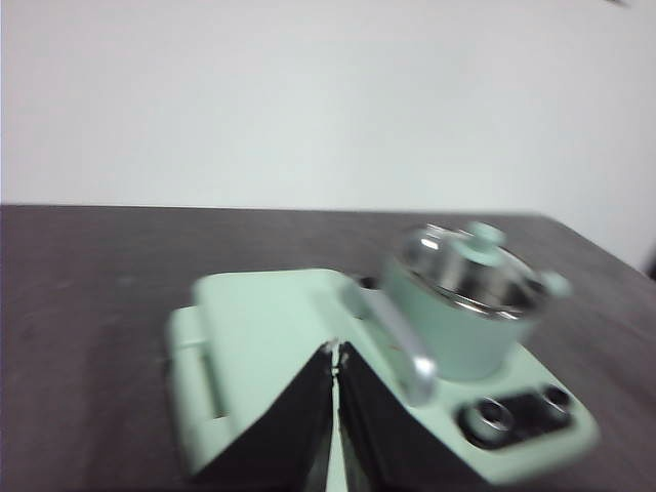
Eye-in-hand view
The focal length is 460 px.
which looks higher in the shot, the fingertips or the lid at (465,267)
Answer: The lid at (465,267).
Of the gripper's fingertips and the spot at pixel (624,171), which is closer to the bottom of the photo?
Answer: The gripper's fingertips.
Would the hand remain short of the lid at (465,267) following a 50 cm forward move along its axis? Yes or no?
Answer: No.
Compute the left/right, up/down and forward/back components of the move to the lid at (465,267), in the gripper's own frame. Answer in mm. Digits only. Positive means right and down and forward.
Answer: (130, 113, 328)
